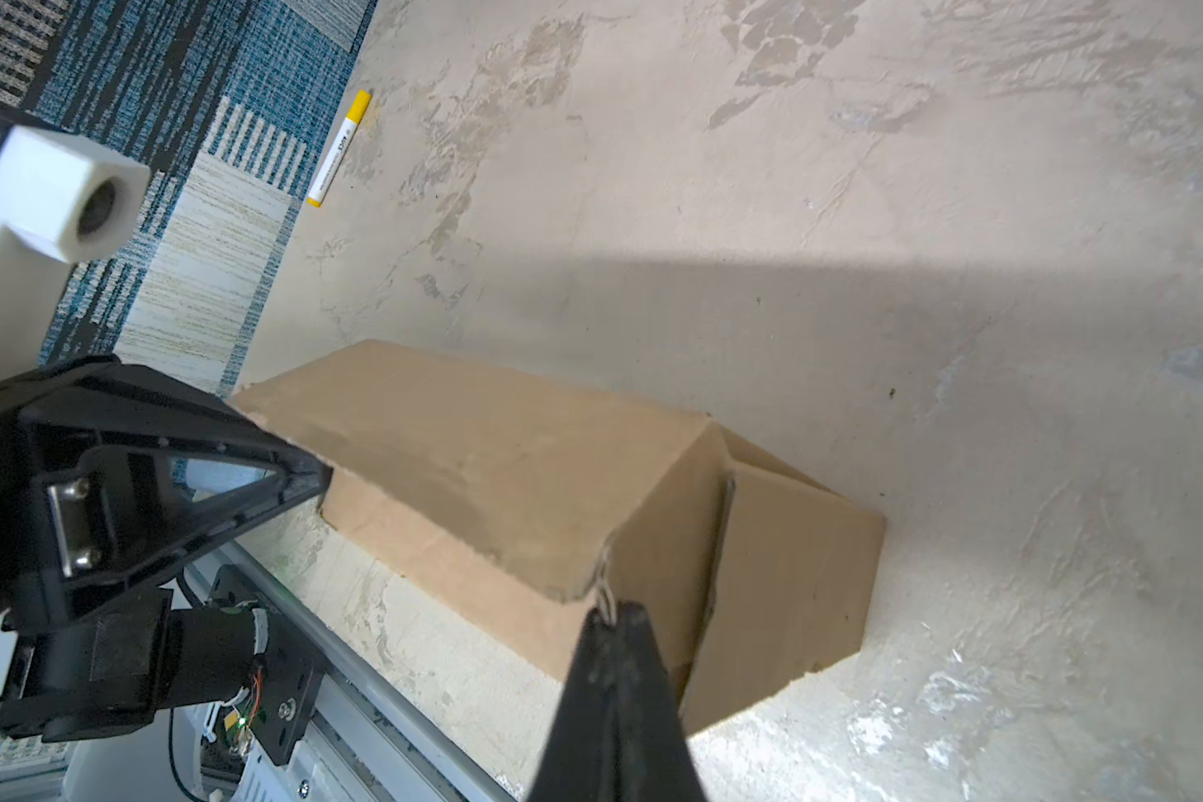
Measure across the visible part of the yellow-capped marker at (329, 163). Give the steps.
Real size ≈ 14.2 cm
Edges: (310, 205), (365, 90)
Size in the image = sqrt((365 - 310)^2 + (205 - 90)^2) = 127 px
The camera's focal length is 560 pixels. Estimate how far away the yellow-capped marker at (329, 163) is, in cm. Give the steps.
Distance = focal length * real size / size in the image = 560 * 14.2 / 127 = 62.6 cm
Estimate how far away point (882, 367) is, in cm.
24.9
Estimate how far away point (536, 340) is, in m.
0.382
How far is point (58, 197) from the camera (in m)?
0.161
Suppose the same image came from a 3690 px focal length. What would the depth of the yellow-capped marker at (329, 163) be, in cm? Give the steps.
Distance = focal length * real size / size in the image = 3690 * 14.2 / 127 = 412.6 cm
